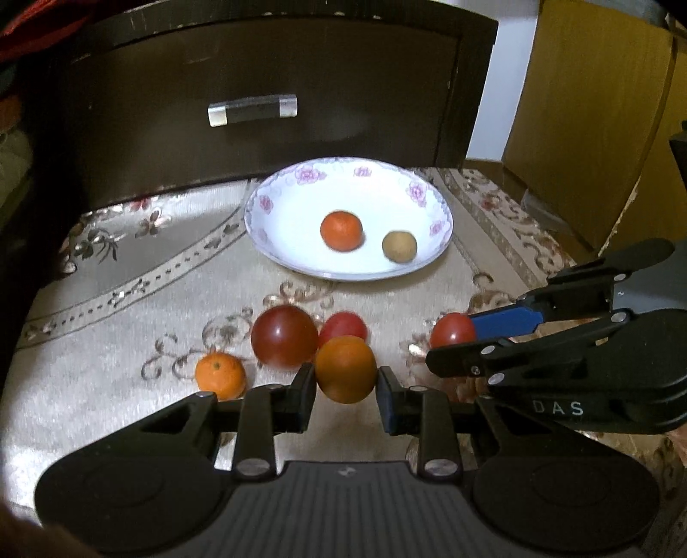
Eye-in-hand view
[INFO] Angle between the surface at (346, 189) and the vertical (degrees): 71 degrees
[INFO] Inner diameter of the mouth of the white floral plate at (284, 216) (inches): 7 inches
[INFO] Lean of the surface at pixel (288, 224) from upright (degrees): 78 degrees
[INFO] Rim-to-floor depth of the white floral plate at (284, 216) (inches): 1 inch
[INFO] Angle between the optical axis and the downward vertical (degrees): 43 degrees
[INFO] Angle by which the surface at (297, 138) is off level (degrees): 89 degrees
